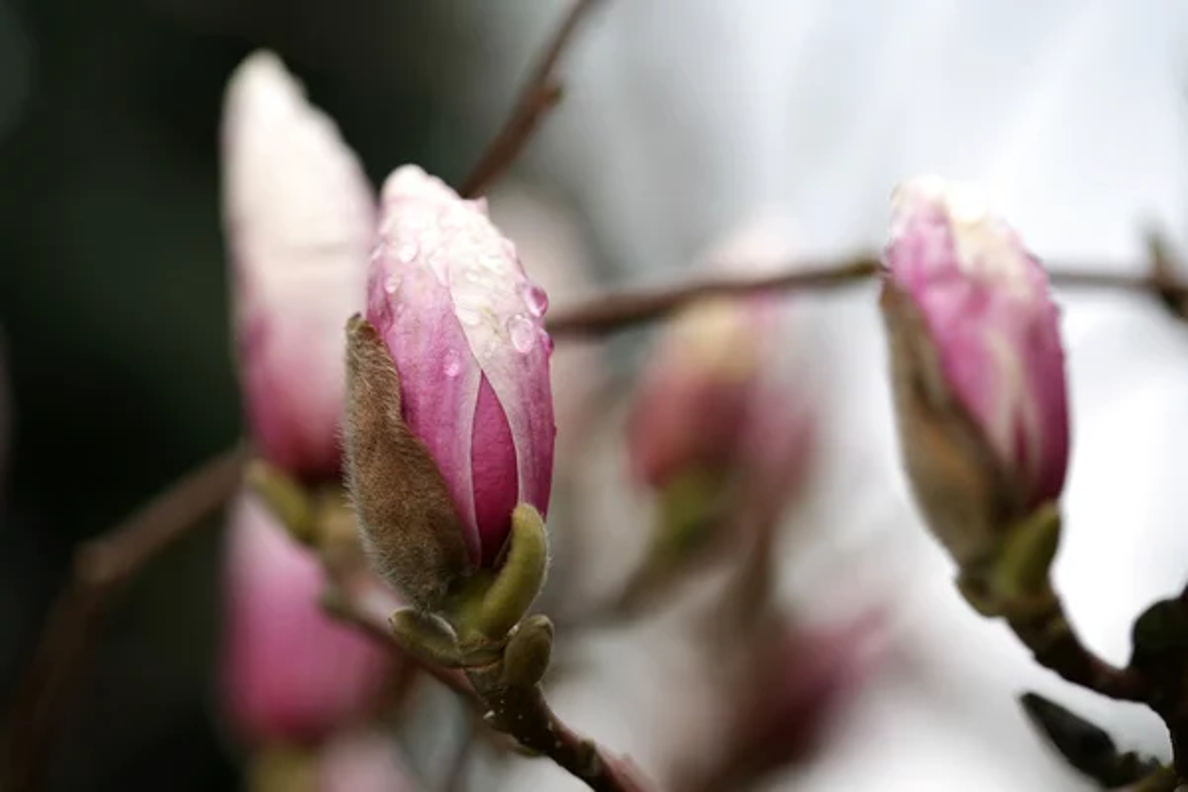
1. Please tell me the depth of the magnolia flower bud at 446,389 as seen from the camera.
23 cm
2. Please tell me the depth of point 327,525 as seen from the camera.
32 cm
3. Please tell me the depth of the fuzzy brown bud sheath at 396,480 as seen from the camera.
23 cm
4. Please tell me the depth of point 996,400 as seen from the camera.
25 cm
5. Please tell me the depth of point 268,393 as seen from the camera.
32 cm
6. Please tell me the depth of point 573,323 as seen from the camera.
32 cm
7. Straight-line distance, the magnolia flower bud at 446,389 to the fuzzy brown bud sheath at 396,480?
1 cm
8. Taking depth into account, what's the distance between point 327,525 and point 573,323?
5 cm
